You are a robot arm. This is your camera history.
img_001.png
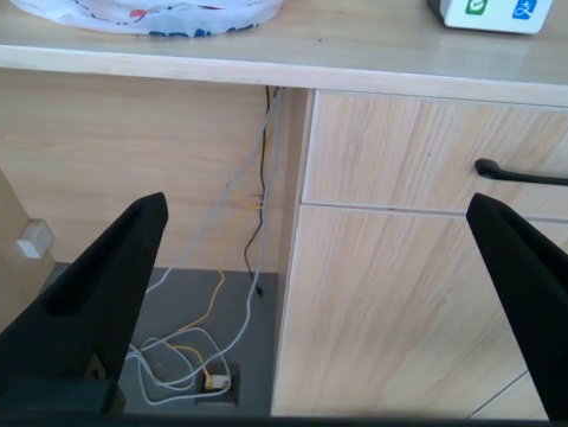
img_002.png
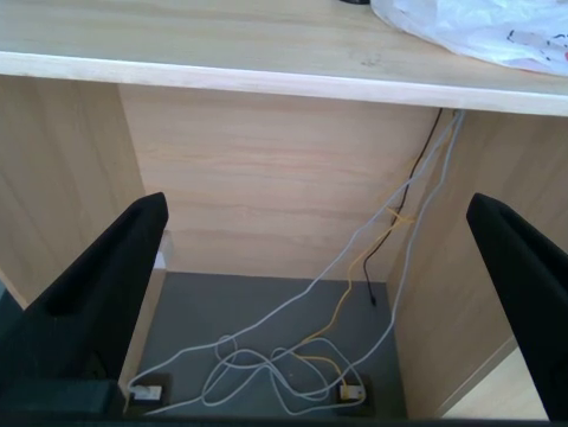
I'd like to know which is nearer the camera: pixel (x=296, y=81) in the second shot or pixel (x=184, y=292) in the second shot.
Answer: pixel (x=296, y=81) in the second shot
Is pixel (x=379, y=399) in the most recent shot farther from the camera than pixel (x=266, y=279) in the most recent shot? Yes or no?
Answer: no
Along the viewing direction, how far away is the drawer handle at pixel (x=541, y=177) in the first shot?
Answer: 14.1 inches
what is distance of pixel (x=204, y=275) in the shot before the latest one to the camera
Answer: 51.7 inches
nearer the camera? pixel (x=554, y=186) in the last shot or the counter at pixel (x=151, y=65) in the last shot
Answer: the counter at pixel (x=151, y=65) in the last shot
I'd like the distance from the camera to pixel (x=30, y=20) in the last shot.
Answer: 13.2 inches
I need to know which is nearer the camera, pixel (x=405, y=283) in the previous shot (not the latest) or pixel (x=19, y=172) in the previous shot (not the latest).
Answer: pixel (x=405, y=283) in the previous shot (not the latest)
